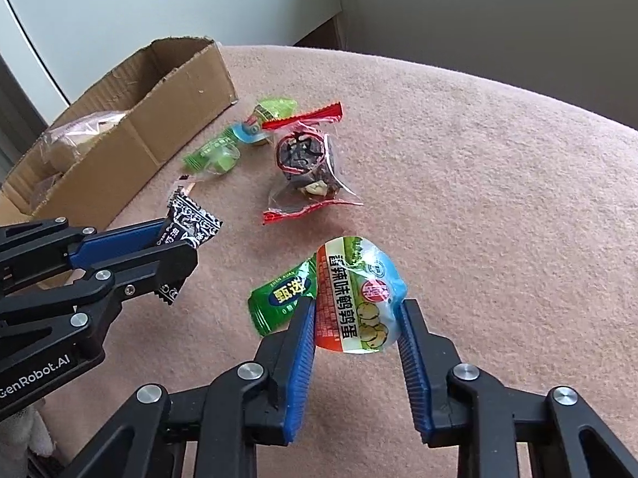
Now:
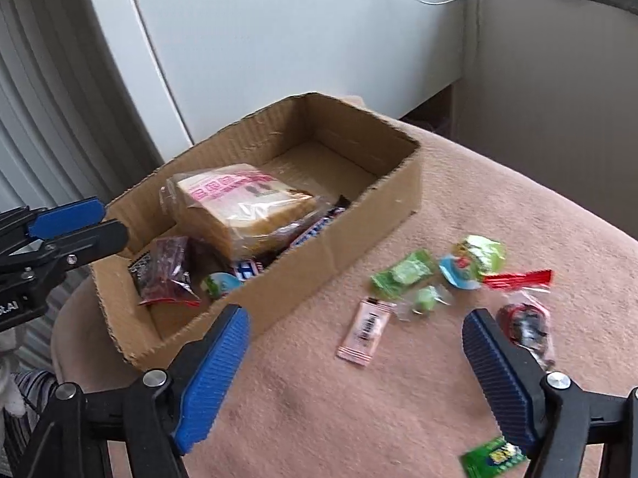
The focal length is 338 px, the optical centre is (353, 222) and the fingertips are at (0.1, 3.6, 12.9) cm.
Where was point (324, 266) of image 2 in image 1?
[142, 157]
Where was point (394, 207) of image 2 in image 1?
[197, 97]
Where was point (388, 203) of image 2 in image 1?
[188, 93]
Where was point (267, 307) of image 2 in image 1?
[97, 198]
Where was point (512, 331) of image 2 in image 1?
[281, 157]
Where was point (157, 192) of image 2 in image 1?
[39, 148]
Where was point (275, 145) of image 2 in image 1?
[134, 93]
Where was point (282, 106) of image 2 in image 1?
[134, 59]
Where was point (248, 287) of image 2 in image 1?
[69, 176]
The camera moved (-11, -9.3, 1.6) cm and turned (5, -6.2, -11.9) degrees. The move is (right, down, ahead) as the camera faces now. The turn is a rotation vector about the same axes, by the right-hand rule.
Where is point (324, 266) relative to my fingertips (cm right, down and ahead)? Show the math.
In image 1: (142, 157)
Lens distortion: too large to triangulate
Depth ≈ 22.9 cm
Right of the camera = (x - centre x) * depth / focal length = (324 - 353) * 22.9 / 338 = -2.0 cm
Down from the camera = (y - centre y) * depth / focal length = (266 - 222) * 22.9 / 338 = 3.0 cm
Offset = (right, down, depth) - fingertips = (-2.0, 3.0, 22.9) - (0.1, 3.6, 12.9) = (-2.1, -0.6, 10.0) cm
Would the fingertips close on that exact spot? no
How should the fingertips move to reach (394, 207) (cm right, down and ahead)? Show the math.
In image 1: (197, 97)
Lens distortion: too large to triangulate
Depth ≈ 25.4 cm
Right of the camera = (x - centre x) * depth / focal length = (394 - 353) * 25.4 / 338 = 3.1 cm
Down from the camera = (y - centre y) * depth / focal length = (207 - 222) * 25.4 / 338 = -1.1 cm
Offset = (right, down, depth) - fingertips = (3.1, -1.1, 25.4) - (0.1, 3.6, 12.9) = (3.0, -4.7, 12.5) cm
Would the fingertips close on that exact spot? no
